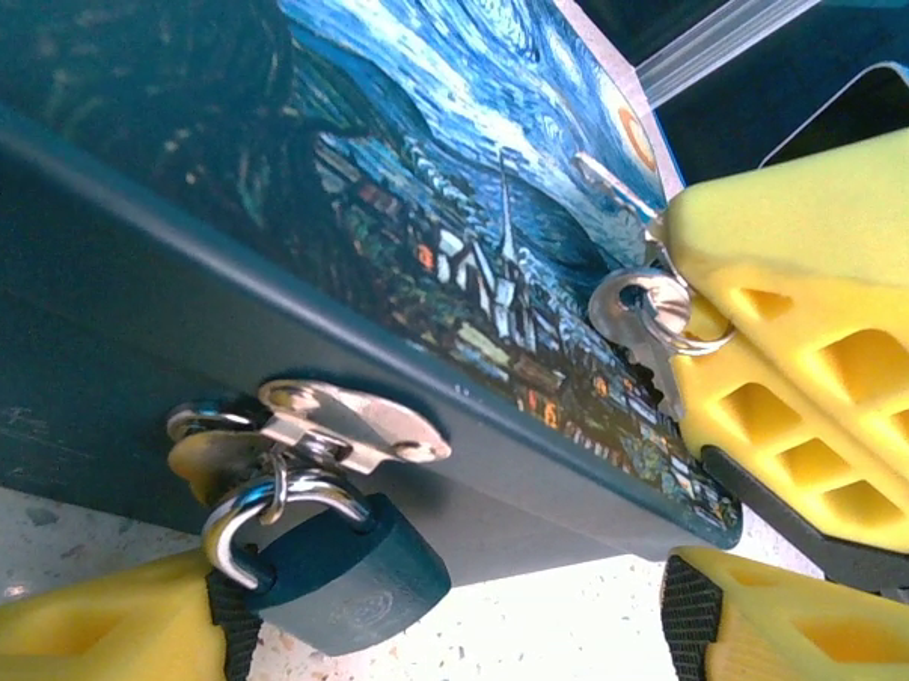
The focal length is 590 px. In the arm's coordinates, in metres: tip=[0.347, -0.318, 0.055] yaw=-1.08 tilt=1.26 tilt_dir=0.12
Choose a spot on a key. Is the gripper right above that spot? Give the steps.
Key: at (639, 309)
Where the gripper would land: (458, 576)
Error right in the picture ≈ -0.005 m (measured parallel to the ground, though from here the point appears right of the landing spot)
Error up in the picture ≈ 0.030 m
Picture right, in the arm's axes = (cos(yaw), sin(yaw)) = (cos(-1.08), sin(-1.08)) = (0.471, -0.882)
Picture up, in the arm's axes = (-sin(yaw), cos(yaw)) = (0.882, 0.471)
Move = error right × picture right + error up × picture up = -0.005 × (0.471, -0.882) + 0.030 × (0.882, 0.471) = (0.024, 0.019) m
Target = tip + move = (0.347, -0.318) + (0.024, 0.019) = (0.371, -0.299) m
Distance to move = √(0.024² + 0.019²) = 0.031 m
Lined up (within 0.02 m)? 0.031 ≥ 0.02, so no
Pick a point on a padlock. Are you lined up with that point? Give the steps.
Padlock: at (338, 580)
Where the gripper would land: (458, 576)
Error right in the picture ≈ -0.024 m
Error up in the picture ≈ -0.007 m
Picture right, in the arm's axes = (cos(yaw), sin(yaw)) = (cos(-1.08), sin(-1.08)) = (0.471, -0.882)
Picture up, in the arm's axes = (-sin(yaw), cos(yaw)) = (0.882, 0.471)
Move = error right × picture right + error up × picture up = -0.024 × (0.471, -0.882) + (-0.007) × (0.882, 0.471) = (-0.017, 0.018) m
Target = tip + move = (0.347, -0.318) + (-0.017, 0.018) = (0.330, -0.300) m
Distance to move = √((-0.017)² + 0.018²) = 0.025 m
Lined up (within 0.02 m)? 0.025 ≥ 0.02, so no
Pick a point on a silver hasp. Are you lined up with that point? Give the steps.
Silver hasp: at (338, 430)
Where the gripper would land: (458, 576)
Error right in the picture ≈ -0.040 m
Error up in the picture ≈ 0.002 m
Picture right, in the arm's axes = (cos(yaw), sin(yaw)) = (cos(-1.08), sin(-1.08)) = (0.471, -0.882)
Picture up, in the arm's axes = (-sin(yaw), cos(yaw)) = (0.882, 0.471)
Move = error right × picture right + error up × picture up = -0.040 × (0.471, -0.882) + 0.002 × (0.882, 0.471) = (-0.017, 0.036) m
Target = tip + move = (0.347, -0.318) + (-0.017, 0.036) = (0.330, -0.282) m
Distance to move = √((-0.017)² + 0.036²) = 0.040 m
Lined up (within 0.02 m)? 0.040 ≥ 0.02, so no
